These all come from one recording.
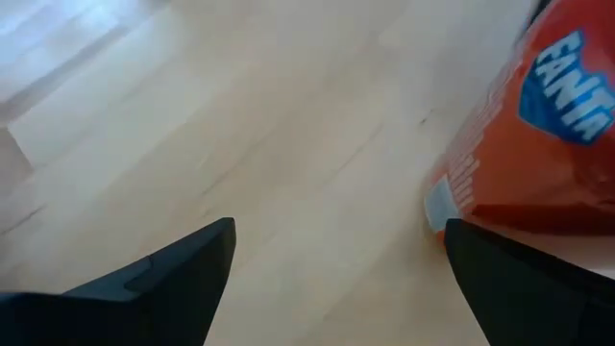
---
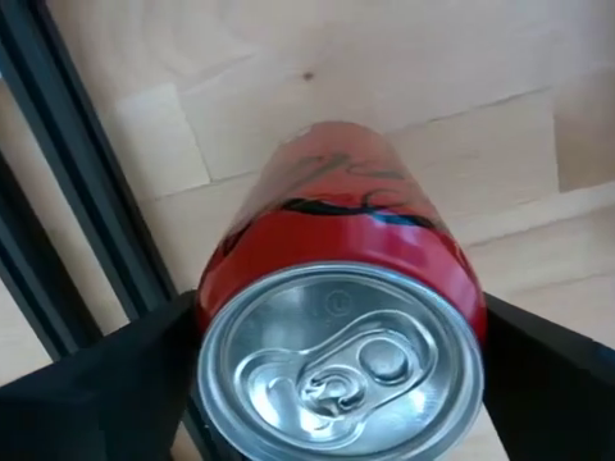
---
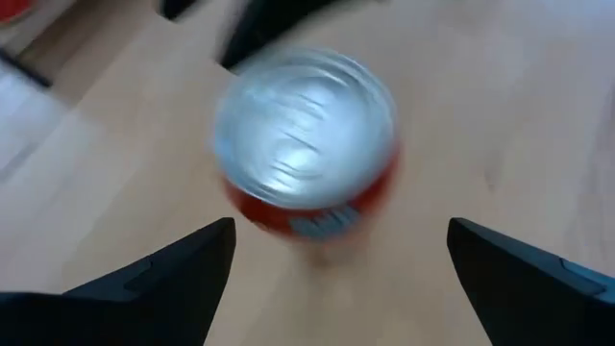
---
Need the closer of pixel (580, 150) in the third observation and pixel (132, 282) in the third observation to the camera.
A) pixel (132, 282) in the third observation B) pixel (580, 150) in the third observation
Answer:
A
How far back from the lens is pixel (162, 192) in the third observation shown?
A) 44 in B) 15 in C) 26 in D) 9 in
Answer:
D
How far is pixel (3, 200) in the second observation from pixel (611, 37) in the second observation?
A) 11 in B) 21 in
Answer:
A
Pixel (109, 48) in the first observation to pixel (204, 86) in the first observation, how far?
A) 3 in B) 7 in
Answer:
A
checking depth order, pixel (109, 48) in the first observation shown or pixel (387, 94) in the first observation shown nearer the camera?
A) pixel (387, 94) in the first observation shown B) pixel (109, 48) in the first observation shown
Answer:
A
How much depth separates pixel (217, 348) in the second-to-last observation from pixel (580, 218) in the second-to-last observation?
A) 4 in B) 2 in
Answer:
A
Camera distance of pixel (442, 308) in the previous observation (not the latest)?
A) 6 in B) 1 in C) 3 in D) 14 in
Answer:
C
